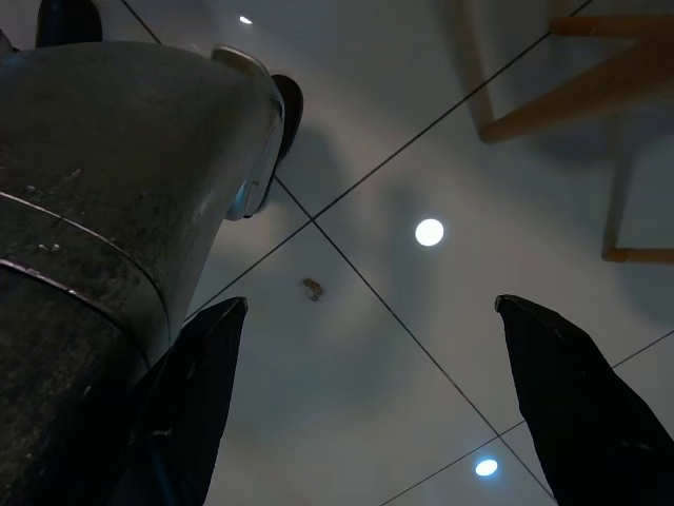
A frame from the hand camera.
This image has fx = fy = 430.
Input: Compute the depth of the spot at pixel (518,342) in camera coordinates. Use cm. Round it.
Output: 10 cm
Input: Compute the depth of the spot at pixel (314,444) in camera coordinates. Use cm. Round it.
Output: 80 cm
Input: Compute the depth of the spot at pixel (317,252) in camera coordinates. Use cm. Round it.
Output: 63 cm
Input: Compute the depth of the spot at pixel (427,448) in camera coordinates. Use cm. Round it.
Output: 80 cm
